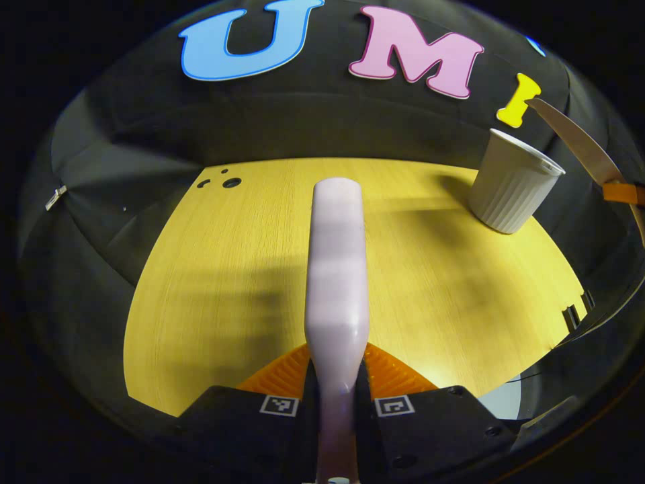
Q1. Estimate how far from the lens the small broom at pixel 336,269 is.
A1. Roughly 11.5cm.

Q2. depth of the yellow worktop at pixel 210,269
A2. 33.0cm.

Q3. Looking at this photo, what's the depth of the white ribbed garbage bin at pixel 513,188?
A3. Around 30.9cm.

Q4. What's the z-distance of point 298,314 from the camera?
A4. Approximately 28.1cm.

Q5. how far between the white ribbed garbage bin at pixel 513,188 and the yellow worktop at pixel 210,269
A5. Approximately 62.4cm.

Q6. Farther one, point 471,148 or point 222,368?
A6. Point 471,148 sits farther back.

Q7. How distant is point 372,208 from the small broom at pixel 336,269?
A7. Roughly 36.3cm in a straight line.

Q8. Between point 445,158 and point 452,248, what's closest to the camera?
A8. Point 452,248 is closest.

